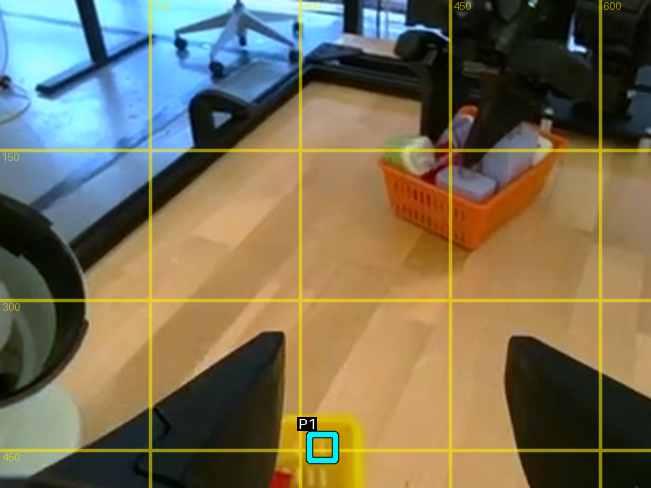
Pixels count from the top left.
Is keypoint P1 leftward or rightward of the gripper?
Left.

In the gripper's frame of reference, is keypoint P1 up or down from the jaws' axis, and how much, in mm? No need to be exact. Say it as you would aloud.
One hundred sixty-one millimetres down.

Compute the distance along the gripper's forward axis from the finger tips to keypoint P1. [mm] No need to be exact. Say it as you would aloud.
One hundred eighty-six millimetres.

